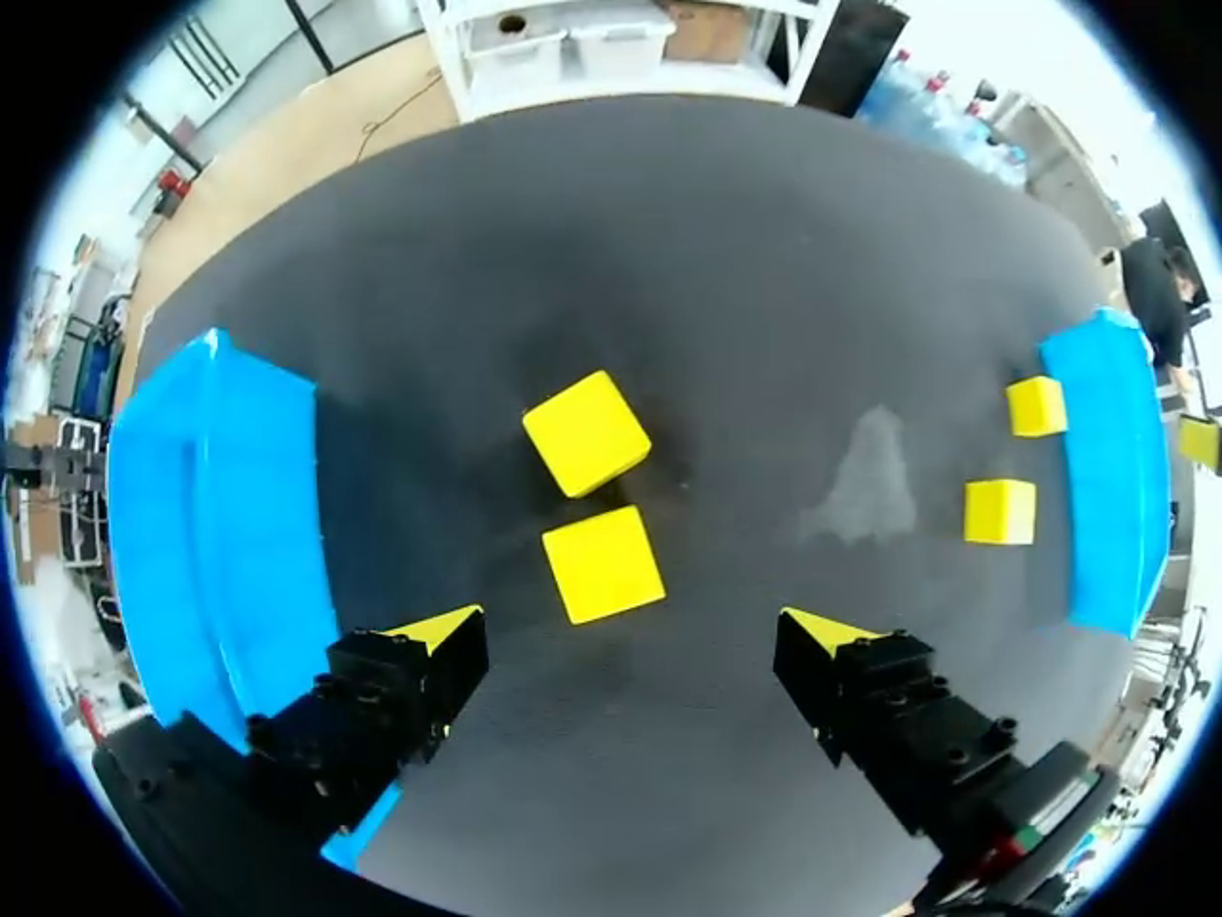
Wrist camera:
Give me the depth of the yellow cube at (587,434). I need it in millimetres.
121mm
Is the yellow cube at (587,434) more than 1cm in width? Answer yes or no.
yes
